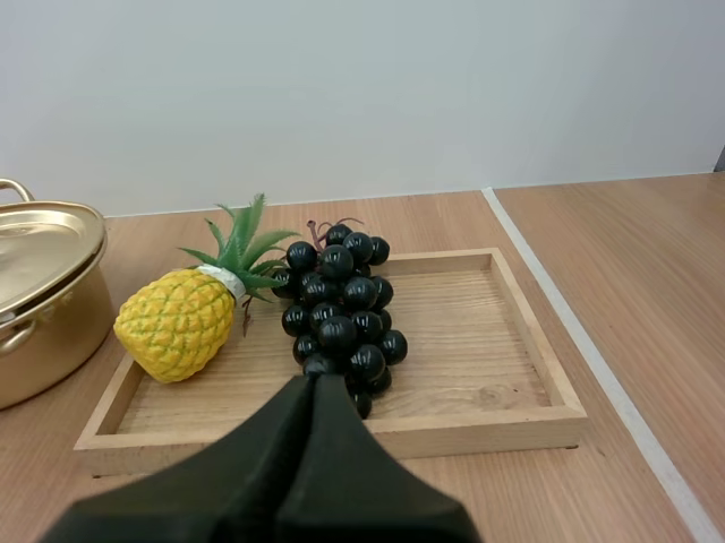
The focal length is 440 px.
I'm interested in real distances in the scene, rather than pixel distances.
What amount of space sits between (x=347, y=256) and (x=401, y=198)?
0.23 m

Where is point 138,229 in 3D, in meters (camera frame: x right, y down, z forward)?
(-0.238, -0.049, 0.458)

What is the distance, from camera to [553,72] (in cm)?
41.5

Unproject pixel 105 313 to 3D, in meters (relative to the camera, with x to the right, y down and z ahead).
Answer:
(-0.191, 0.028, 0.321)

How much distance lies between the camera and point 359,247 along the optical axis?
283 mm

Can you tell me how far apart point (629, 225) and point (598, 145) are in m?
0.11

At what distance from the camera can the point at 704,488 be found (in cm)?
21.1

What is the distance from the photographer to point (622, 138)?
18.07 inches

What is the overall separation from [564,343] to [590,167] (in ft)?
0.89

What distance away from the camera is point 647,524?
0.654 feet

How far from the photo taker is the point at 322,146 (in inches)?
17.58

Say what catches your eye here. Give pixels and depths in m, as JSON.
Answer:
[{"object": "yellow pineapple", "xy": [187, 320], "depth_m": 0.248}, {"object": "wooden tray", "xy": [499, 341], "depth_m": 0.287}]

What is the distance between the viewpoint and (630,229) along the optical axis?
1.320 ft

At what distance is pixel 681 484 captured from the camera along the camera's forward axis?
0.698 ft

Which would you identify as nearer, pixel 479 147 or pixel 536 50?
pixel 536 50

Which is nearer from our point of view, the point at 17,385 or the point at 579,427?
the point at 579,427

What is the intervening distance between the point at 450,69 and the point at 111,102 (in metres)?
0.32

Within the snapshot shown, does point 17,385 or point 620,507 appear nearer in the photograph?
point 620,507
